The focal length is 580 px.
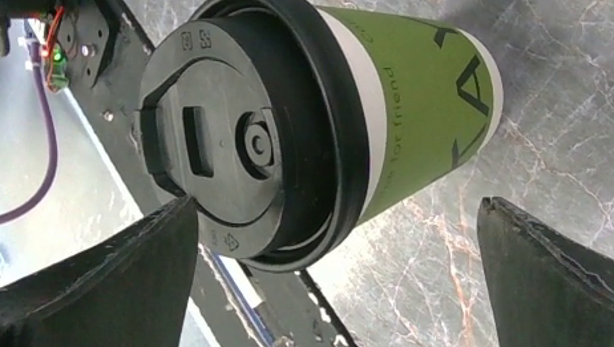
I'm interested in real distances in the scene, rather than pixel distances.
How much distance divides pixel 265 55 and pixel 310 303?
0.229 metres

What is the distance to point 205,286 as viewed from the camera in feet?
1.381

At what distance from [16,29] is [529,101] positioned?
1.727 ft

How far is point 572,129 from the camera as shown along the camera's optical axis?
214 mm

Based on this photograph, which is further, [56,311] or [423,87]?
[423,87]

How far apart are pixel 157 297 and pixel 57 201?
516mm

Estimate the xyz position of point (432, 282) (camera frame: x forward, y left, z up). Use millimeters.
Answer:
(279, -62, -53)

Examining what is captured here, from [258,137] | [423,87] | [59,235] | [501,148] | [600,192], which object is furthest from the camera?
[59,235]

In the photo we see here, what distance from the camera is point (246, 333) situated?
0.398 m

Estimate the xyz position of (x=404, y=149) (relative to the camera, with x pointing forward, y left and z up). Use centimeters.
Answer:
(16.5, -2.9, 0.7)

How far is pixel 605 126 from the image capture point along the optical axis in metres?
0.205

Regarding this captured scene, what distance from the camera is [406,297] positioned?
0.293 metres

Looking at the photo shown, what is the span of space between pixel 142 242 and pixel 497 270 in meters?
0.077

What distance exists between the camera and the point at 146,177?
1.473ft

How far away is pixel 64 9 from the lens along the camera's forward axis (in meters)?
0.475

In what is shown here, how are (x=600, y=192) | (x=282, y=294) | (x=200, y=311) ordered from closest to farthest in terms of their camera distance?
(x=600, y=192) → (x=282, y=294) → (x=200, y=311)

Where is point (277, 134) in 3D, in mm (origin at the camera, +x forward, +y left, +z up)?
(142, 7, 10)

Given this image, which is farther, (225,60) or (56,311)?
(225,60)

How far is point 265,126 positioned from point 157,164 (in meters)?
0.056

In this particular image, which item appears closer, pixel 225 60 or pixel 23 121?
pixel 225 60

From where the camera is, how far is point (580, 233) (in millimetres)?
221

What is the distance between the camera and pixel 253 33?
151mm

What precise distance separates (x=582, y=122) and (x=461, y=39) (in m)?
0.056
